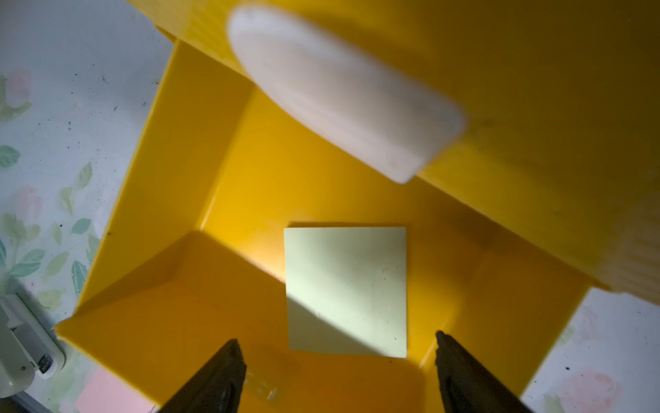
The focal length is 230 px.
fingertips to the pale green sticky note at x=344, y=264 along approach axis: 5.4 cm
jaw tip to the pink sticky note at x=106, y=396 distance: 33.2 cm
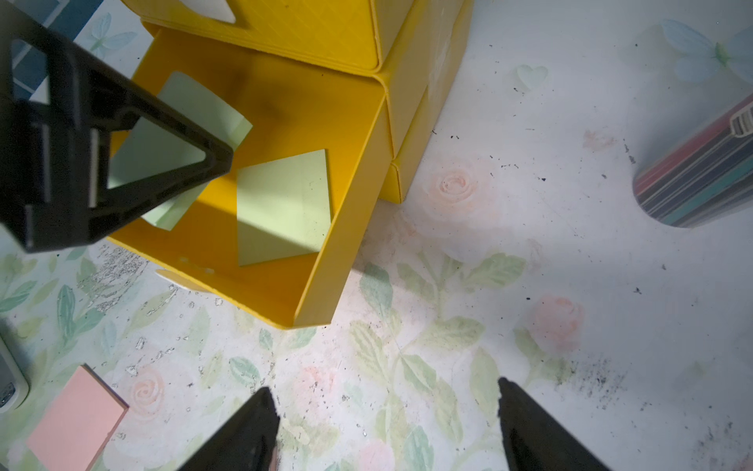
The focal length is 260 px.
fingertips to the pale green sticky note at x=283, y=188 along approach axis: 14.0 cm
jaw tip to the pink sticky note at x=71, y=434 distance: 37.0 cm
